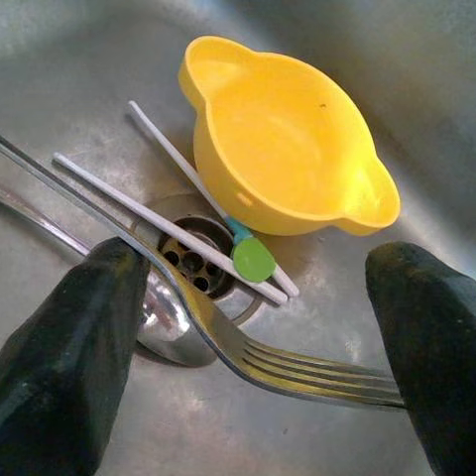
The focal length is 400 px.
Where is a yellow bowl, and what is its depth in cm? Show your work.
Position in the image: (283, 139)
Endpoints: (232, 40), (319, 228)
Apparent size = sqrt((319 - 232)**2 + (228 - 40)**2) = 207 px
Actual size ~ 11.7 cm
Depth = focal length * actual size / apparent size = 400 * 11.7 / 207 = 22.6 cm
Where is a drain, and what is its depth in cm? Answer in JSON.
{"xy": [191, 256], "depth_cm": 23.9}
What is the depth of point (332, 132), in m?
0.245
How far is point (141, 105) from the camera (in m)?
0.258
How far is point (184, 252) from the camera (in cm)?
23.5
